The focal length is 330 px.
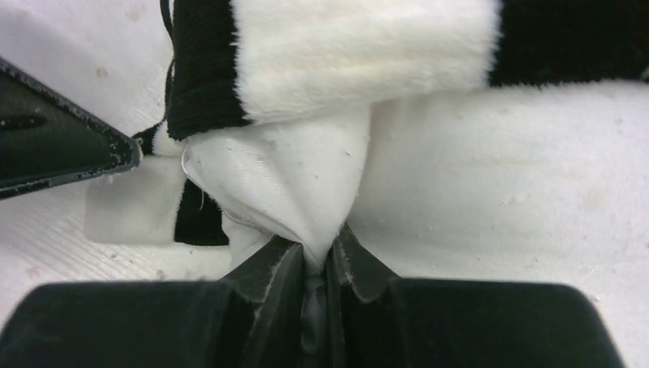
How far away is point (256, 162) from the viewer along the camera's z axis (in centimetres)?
11.2

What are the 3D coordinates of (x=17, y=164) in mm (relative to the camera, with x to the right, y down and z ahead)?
(-102, -6, 110)

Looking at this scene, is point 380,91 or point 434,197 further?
point 434,197

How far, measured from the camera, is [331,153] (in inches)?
4.51

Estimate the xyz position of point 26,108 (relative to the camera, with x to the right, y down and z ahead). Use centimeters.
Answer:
(-9.9, -2.5, 11.0)

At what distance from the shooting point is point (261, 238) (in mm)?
130

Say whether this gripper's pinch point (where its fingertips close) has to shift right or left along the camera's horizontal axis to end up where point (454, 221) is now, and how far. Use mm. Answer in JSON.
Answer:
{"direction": "right", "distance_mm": 82}

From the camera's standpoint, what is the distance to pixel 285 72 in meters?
0.105

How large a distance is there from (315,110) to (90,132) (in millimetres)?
88

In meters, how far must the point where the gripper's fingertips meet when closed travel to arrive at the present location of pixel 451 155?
0.090

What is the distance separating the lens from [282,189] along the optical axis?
112mm

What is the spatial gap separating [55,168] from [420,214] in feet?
0.572

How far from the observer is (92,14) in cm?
22.4

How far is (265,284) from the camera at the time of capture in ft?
0.244

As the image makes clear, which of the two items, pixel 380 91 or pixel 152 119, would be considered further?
pixel 152 119

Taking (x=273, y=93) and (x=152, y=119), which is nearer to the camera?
(x=273, y=93)

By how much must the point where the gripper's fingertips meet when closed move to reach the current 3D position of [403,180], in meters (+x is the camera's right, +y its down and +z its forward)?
(0.050, -0.020, 0.042)

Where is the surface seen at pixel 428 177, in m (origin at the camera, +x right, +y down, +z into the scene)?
(0.060, -0.003, 0.189)

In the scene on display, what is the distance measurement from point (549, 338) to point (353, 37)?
0.093 meters

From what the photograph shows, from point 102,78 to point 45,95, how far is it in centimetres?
12.4

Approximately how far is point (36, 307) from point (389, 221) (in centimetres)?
18.2

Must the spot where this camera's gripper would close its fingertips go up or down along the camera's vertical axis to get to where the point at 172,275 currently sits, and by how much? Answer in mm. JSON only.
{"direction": "down", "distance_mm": 42}

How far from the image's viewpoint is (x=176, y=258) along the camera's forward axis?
0.217 metres

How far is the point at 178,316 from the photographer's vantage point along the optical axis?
0.031m

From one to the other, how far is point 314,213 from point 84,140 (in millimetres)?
92
